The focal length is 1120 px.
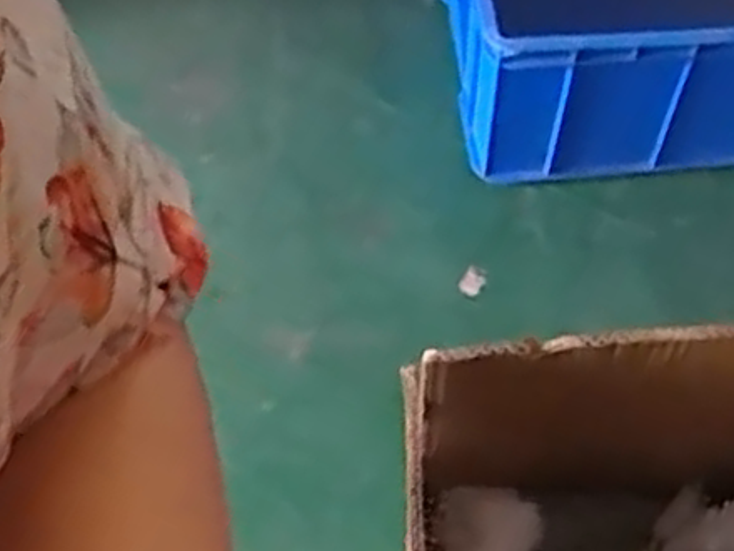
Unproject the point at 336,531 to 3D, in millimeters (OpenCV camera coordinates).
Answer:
(-26, 231, 1039)

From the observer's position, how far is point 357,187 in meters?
1.248

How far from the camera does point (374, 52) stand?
1.336m

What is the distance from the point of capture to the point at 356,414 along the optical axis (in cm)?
111.0

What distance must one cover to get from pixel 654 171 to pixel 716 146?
78mm

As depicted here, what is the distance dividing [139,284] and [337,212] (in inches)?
37.72

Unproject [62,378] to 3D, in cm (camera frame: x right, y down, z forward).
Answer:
(-7.0, 2.3, 26.8)

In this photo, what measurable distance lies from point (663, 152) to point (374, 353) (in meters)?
0.376

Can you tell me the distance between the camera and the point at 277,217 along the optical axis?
1.240 meters

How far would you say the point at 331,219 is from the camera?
1235mm

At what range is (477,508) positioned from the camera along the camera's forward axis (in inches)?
30.38

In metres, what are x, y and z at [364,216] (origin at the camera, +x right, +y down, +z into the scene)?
(-0.002, -0.065, 1.232)

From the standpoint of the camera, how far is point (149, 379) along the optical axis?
0.299 m

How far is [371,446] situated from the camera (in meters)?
1.091

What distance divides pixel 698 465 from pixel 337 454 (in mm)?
399

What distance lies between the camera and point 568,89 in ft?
3.595
